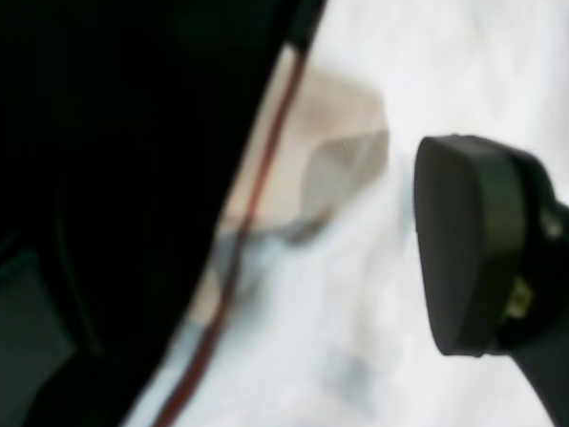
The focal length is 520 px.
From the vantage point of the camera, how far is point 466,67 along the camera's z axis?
0.417 feet

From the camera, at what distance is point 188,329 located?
0.132 m

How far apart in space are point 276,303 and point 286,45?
0.208 ft

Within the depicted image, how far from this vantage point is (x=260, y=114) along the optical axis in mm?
123

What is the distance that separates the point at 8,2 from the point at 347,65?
0.254ft

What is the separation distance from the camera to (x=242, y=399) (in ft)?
0.453

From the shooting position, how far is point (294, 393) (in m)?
0.139

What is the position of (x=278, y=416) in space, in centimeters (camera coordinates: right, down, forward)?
(-0.2, 5.4, 14.0)

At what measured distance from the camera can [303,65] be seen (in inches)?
4.81

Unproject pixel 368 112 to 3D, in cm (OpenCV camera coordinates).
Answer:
(2.1, -2.5, 12.6)

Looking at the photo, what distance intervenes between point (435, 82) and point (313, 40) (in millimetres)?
32

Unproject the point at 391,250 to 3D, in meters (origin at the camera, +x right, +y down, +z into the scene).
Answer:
(0.028, 0.009, 0.133)

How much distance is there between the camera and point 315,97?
4.88 inches

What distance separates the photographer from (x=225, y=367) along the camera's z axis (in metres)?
0.135

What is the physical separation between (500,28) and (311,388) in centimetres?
10.4

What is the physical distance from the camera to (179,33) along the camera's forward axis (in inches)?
4.63

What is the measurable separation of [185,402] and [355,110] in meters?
0.086
